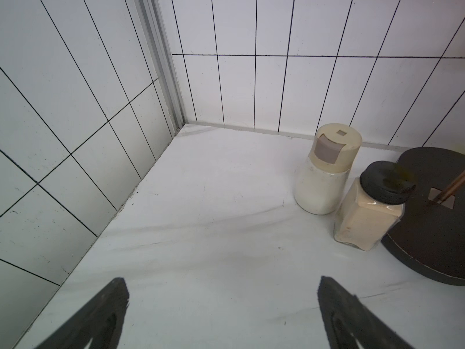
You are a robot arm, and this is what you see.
How far must the jaws travel forward to reach the level of the jar lid @ (388, 182)? A rough figure will do. -> 10 cm
side-to-side offset of the jar lid @ (388, 182) from fingertips
A rough figure will do. -> 16 cm to the right
